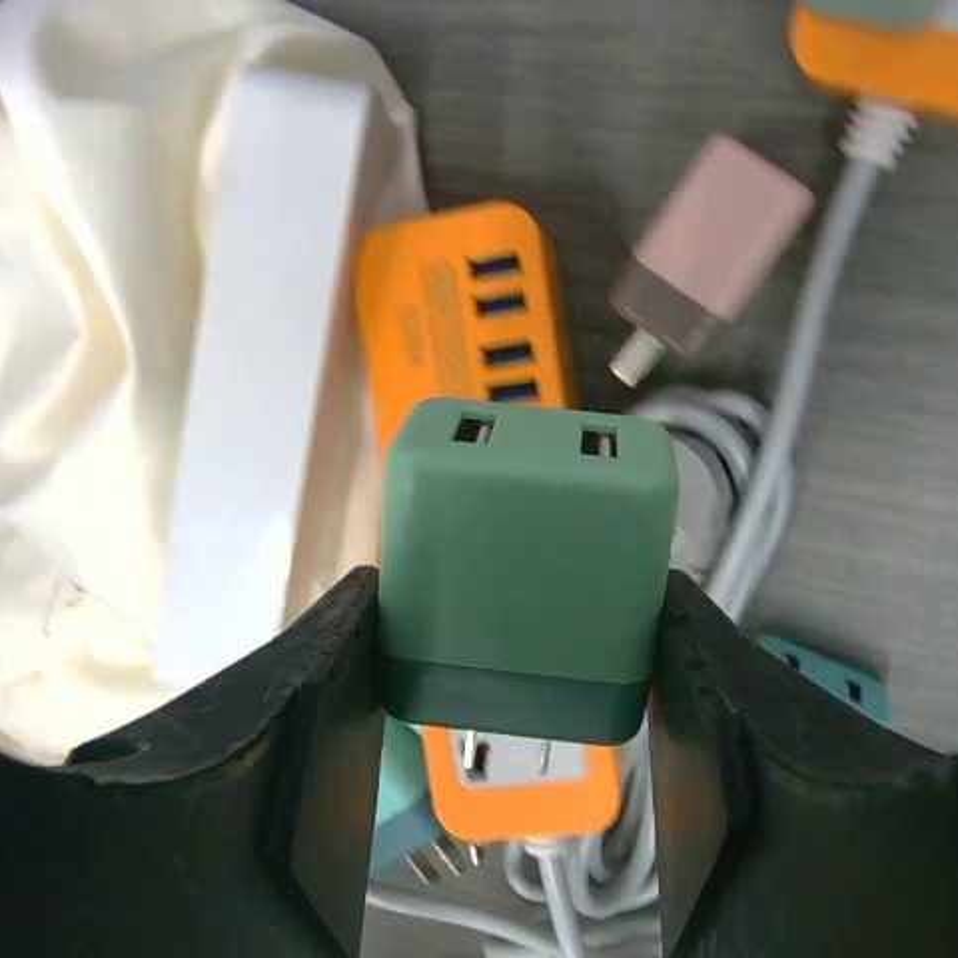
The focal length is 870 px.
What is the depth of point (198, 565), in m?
0.218
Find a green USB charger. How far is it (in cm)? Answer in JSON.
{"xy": [527, 487], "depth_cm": 11.3}
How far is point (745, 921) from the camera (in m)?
0.074
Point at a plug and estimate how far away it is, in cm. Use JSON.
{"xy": [733, 214], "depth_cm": 18.5}
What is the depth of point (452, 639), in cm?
12.1
